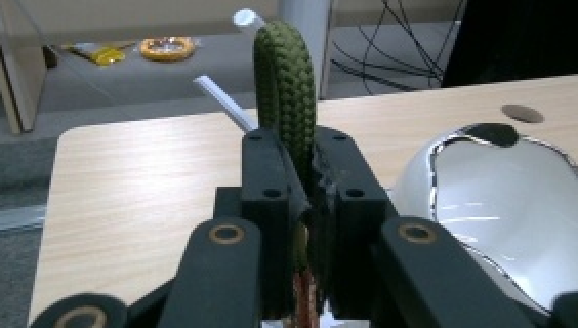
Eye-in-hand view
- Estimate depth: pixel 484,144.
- Around 27.5cm.
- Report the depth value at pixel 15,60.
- Around 143.5cm.
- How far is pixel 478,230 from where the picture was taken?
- Around 33.8cm.
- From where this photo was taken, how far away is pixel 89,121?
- Around 168.2cm.
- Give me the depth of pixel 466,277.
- Around 6.3cm.
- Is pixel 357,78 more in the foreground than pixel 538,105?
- No.
